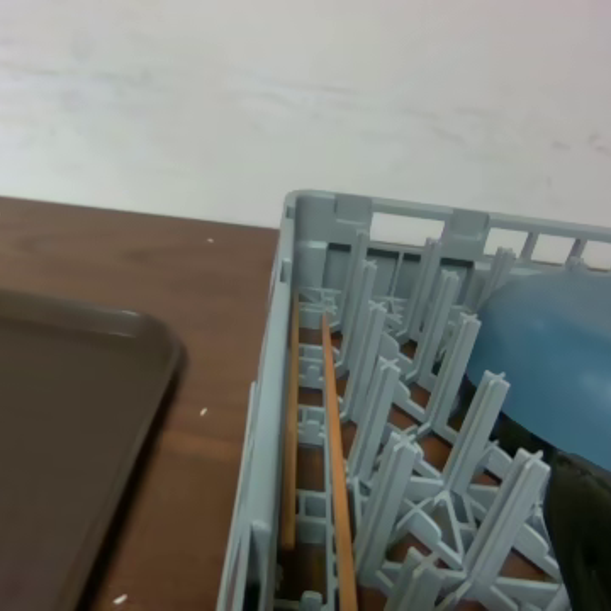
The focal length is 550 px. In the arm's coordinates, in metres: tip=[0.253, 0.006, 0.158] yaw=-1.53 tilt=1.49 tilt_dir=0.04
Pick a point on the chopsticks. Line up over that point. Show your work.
Chopsticks: at (338, 477)
Spot straight below the gripper: below the picture
Gap right in the picture ≈ 0.048 m
Gap up in the picture ≈ 0.142 m
Picture right, in the arm's axes = (cos(yaw), sin(yaw)) = (cos(-1.53), sin(-1.53)) = (0.041, -0.999)
Picture up, in the arm's axes = (-sin(yaw), cos(yaw)) = (0.999, 0.041)
Move = gap right × picture right + gap up × picture up = 0.048 × (0.041, -0.999) + 0.142 × (0.999, 0.041) = (0.144, -0.042) m
Goal = tip + move = (0.253, 0.006) + (0.144, -0.042) = (0.397, -0.036) m
Length of the move = √(0.144² + (-0.042)²) = 0.150 m
Lined up already (within 0.02 m)? 0.150 ≥ 0.02, so no
